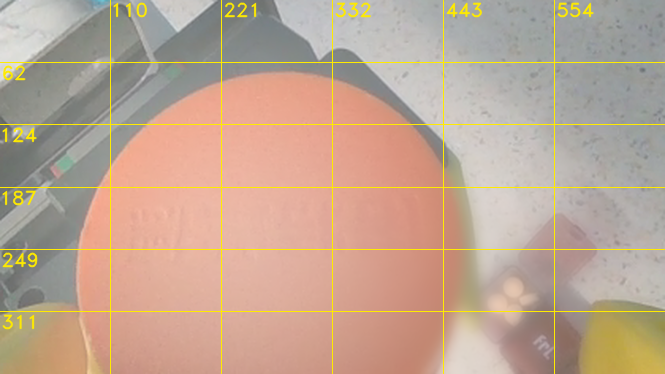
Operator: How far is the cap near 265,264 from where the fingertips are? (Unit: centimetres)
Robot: Approx. 2.5 cm.
